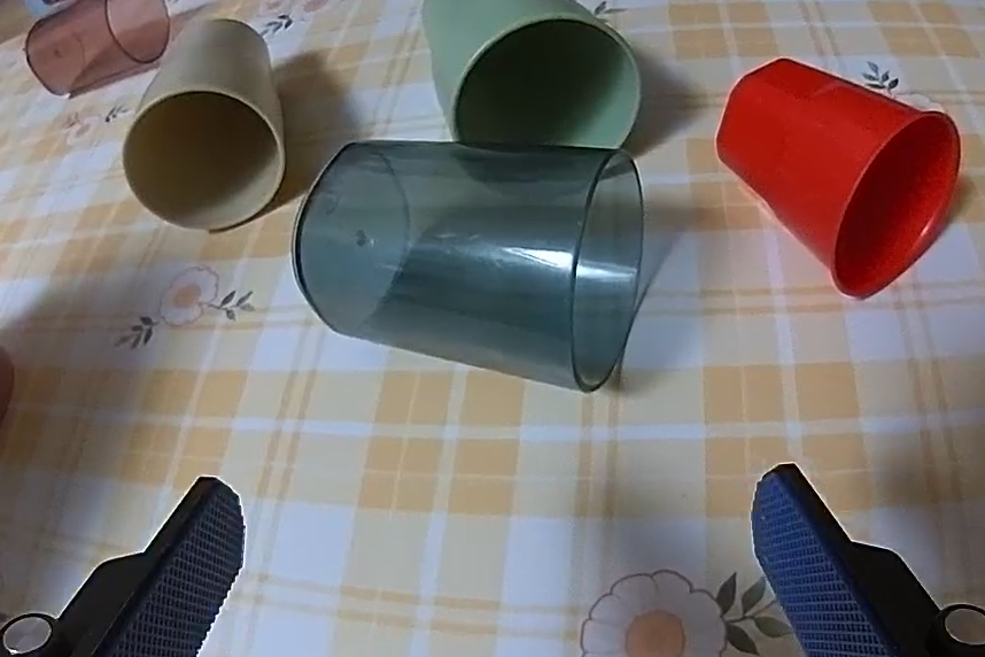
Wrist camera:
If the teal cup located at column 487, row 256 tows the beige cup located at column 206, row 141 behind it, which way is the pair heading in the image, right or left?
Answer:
right
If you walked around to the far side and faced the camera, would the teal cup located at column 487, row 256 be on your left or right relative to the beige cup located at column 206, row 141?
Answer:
left
